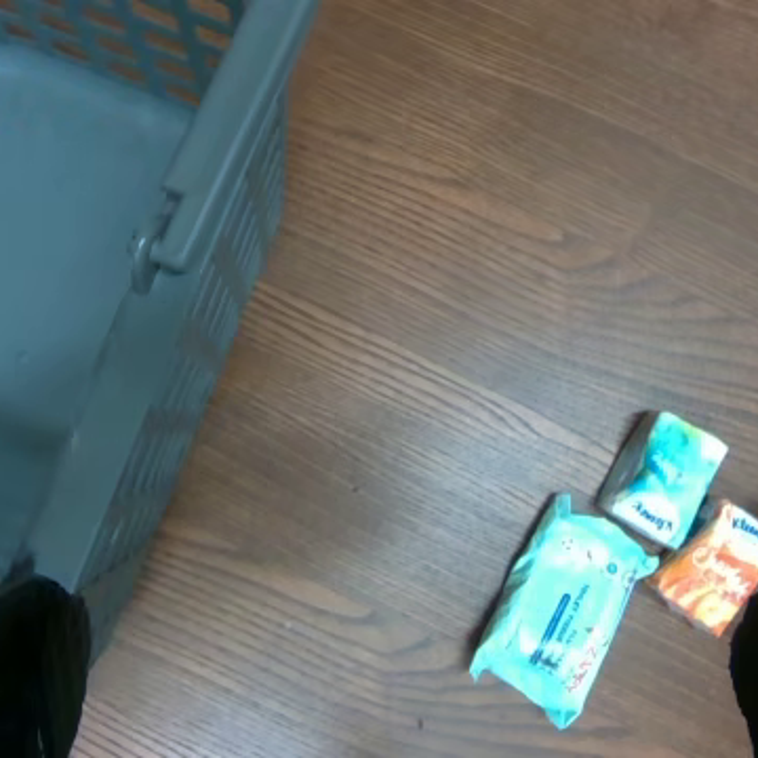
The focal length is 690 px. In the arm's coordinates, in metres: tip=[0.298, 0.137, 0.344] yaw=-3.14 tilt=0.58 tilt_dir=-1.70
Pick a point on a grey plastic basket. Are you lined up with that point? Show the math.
Grey plastic basket: at (7, 156)
Spot straight below the gripper: (355, 497)
Offset right in the image ≈ -0.222 m
Offset up in the image ≈ 0.209 m
Image right, in the arm's axes = (cos(yaw), sin(yaw)) = (cos(-3.14), sin(-3.14)) = (-1.000, -0.002)
Image up, in the arm's axes = (-sin(yaw), cos(yaw)) = (0.002, -1.000)
Move = offset right · image right + offset up · image up = -0.222 · (-1.000, -0.002) + 0.209 · (0.002, -1.000) = (0.222, -0.209) m
New position = tip + move = (0.298, 0.137) + (0.222, -0.209) = (0.520, -0.072) m
Distance to move = √(0.222² + (-0.209)²) = 0.305 m
Lined up (within 0.02 m)? 0.305 ≥ 0.02, so no
